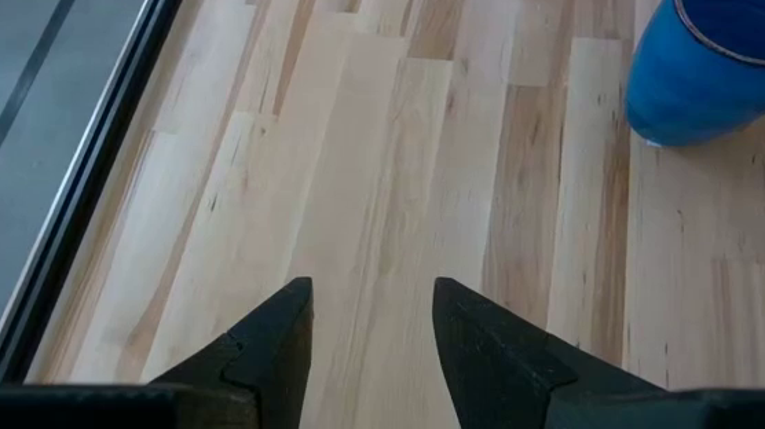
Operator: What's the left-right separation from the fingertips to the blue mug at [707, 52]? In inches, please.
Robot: right: 6.9in
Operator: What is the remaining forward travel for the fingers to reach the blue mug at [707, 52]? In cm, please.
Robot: 14.2cm
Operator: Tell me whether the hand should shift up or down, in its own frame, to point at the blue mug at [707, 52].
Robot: up
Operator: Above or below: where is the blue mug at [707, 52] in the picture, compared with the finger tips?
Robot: above
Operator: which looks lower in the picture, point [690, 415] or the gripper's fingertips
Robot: point [690, 415]
